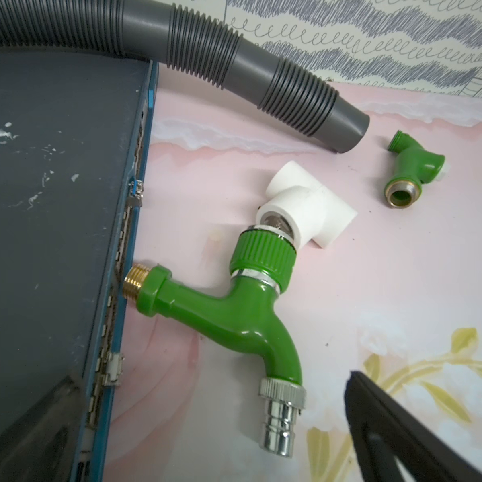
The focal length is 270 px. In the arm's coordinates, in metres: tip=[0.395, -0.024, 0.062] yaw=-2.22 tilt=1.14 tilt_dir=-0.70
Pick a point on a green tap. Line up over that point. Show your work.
Green tap: at (237, 320)
Spot straight below the gripper: (202, 412)
Offset right in the image ≈ 0.016 m
Offset up in the image ≈ 0.037 m
Image right, in the arm's axes = (cos(yaw), sin(yaw)) = (cos(-2.22), sin(-2.22)) = (-0.605, -0.797)
Image up, in the arm's axes = (-sin(yaw), cos(yaw)) = (0.797, -0.605)
Move = offset right × image right + offset up × image up = 0.016 × (-0.605, -0.797) + 0.037 × (0.797, -0.605) = (0.020, -0.035) m
Target = tip + move = (0.395, -0.024) + (0.020, -0.035) = (0.415, -0.059) m
Length of the move = √(0.020² + (-0.035)²) = 0.040 m
Lined up to begin with (within 0.02 m)? 0.040 ≥ 0.02, so no
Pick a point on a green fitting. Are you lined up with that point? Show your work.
Green fitting: at (419, 164)
Spot straight below the gripper: (202, 412)
Offset right in the image ≈ 0.199 m
Offset up in the image ≈ 0.188 m
Image right, in the arm's axes = (cos(yaw), sin(yaw)) = (cos(-2.22), sin(-2.22)) = (-0.605, -0.797)
Image up, in the arm's axes = (-sin(yaw), cos(yaw)) = (0.797, -0.605)
Move = offset right × image right + offset up × image up = 0.199 × (-0.605, -0.797) + 0.188 × (0.797, -0.605) = (0.029, -0.272) m
Target = tip + move = (0.395, -0.024) + (0.029, -0.272) = (0.424, -0.296) m
Length of the move = √(0.029² + (-0.272)²) = 0.274 m
Lined up (within 0.02 m)? 0.274 ≥ 0.02, so no
